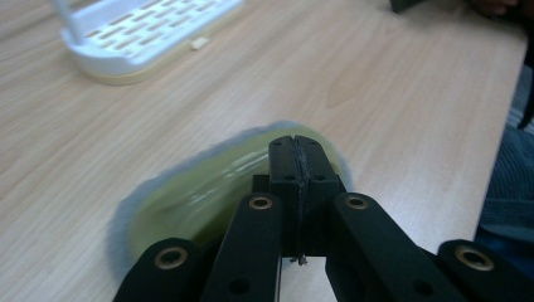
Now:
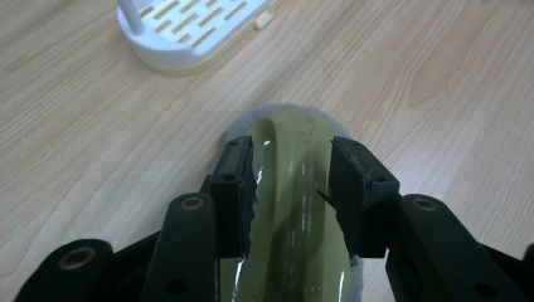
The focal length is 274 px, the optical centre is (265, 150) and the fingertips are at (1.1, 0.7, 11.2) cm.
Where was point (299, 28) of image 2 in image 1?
[231, 49]
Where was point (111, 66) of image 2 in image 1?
[55, 77]
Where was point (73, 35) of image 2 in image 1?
[23, 54]
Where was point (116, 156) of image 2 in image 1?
[47, 150]
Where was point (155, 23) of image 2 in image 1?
[100, 41]
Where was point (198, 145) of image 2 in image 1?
[129, 140]
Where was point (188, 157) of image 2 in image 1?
[118, 150]
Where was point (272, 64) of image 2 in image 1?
[205, 76]
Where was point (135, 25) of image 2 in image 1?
[78, 39]
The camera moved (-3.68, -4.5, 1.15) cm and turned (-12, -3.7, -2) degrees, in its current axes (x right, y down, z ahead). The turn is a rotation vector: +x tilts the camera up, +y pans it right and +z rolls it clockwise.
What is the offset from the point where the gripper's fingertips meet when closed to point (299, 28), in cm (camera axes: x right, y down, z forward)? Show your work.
Same point in image 1: (231, 49)
Lens distortion: small
With the camera's turn undone = (231, 49) rotated by (12, 3.7, 2) degrees = (251, -23)
Disparity in y = -23 - 28 = -51 px
Pixels from centre = -23 - 150 = -173 px
Depth = (focal length * move down - pixels from centre * move ahead) / disparity = (274 * (-4.5) - (-173) * 1.15) / (-51) = (-1233 - (-198.95)) / (-51) = -1034.05 / (-51) = 20.3 cm
Right of the camera = (x - centre x) * depth / focal length = (299 - 265) * 20.3 / 274 = 2.5 cm
Down from the camera = (y - centre y) * depth / focal length = (28 - 150) * 20.3 / 274 = -9.0 cm
From the fingertips = (right, down, depth) - fingertips = (2.5, -9.0, 20.3) - (1.1, 0.7, 11.2) = (1.4, -9.7, 9.1) cm
Between the fingers? no
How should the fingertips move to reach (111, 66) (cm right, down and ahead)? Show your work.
Same point in image 1: (55, 77)
Lens distortion: small
With the camera's turn undone = (55, 77) rotated by (12, 3.7, 2) degrees = (70, 9)
Disparity in y = 9 - 66 = -57 px
Pixels from centre = 9 - 150 = -141 px
Depth = (focal length * move down - pixels from centre * move ahead) / disparity = (274 * (-4.5) - (-141) * 1.15) / (-57) = (-1233 - (-162.15)) / (-57) = -1070.85 / (-57) = 18.8 cm
Right of the camera ≈ -10.7 cm
Down from the camera ≈ -5.9 cm
From the fingertips = (right, down, depth) - fingertips = (-10.7, -5.9, 18.8) - (1.1, 0.7, 11.2) = (-11.8, -6.6, 7.6) cm
Between the fingers? no
